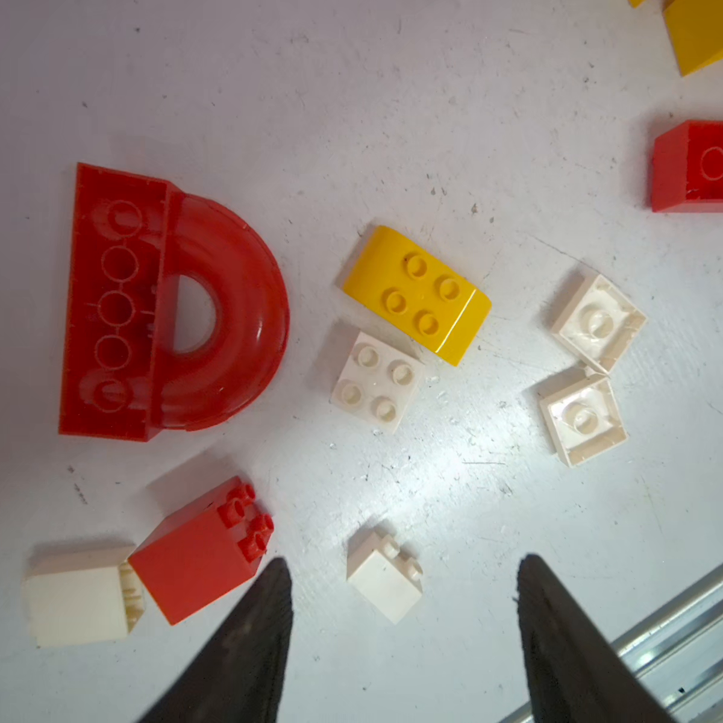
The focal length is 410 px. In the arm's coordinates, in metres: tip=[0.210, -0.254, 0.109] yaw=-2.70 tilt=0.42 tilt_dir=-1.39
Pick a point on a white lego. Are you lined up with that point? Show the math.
White lego: at (378, 385)
Spot straight below the gripper: (374, 455)
Offset right in the picture ≈ 0.001 m
Offset up in the picture ≈ 0.034 m
Picture right, in the arm's axes = (cos(yaw), sin(yaw)) = (cos(-2.70), sin(-2.70)) = (-0.904, -0.427)
Picture up, in the arm's axes = (-sin(yaw), cos(yaw)) = (0.427, -0.904)
Move = offset right × picture right + offset up × picture up = 0.001 × (-0.904, -0.427) + 0.034 × (0.427, -0.904) = (0.014, -0.031) m
Target = tip + move = (0.210, -0.254) + (0.014, -0.031) = (0.224, -0.285) m
Length of the move = √(0.014² + (-0.031)²) = 0.034 m
Lined up (within 0.02 m)? 0.034 ≥ 0.02, so no
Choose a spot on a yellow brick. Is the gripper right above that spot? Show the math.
Yellow brick: at (402, 282)
Spot straight below the gripper: (374, 455)
Offset right in the picture ≈ 0.010 m
Offset up in the picture ≈ 0.074 m
Picture right, in the arm's axes = (cos(yaw), sin(yaw)) = (cos(-2.70), sin(-2.70)) = (-0.904, -0.427)
Picture up, in the arm's axes = (-sin(yaw), cos(yaw)) = (0.427, -0.904)
Move = offset right × picture right + offset up × picture up = 0.010 × (-0.904, -0.427) + 0.074 × (0.427, -0.904) = (0.023, -0.071) m
Target = tip + move = (0.210, -0.254) + (0.023, -0.071) = (0.233, -0.325) m
Length of the move = √(0.023² + (-0.071)²) = 0.075 m
Lined up (within 0.02 m)? 0.075 ≥ 0.02, so no
